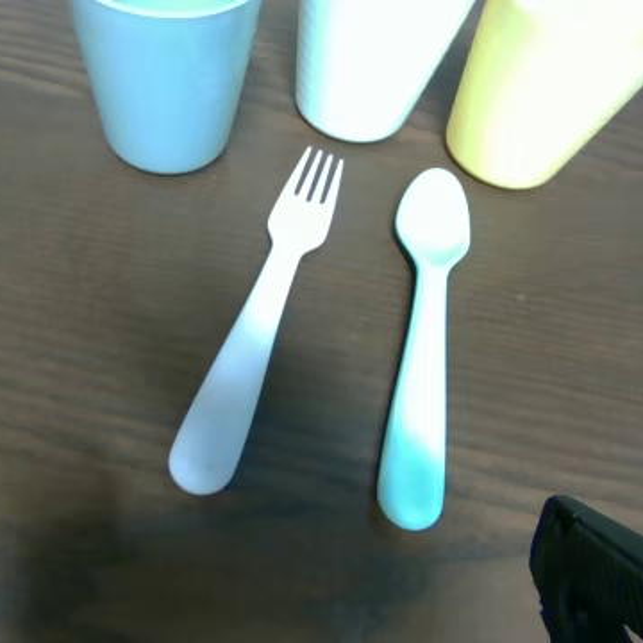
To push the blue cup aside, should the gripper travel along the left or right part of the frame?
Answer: left
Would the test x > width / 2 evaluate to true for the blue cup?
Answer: no
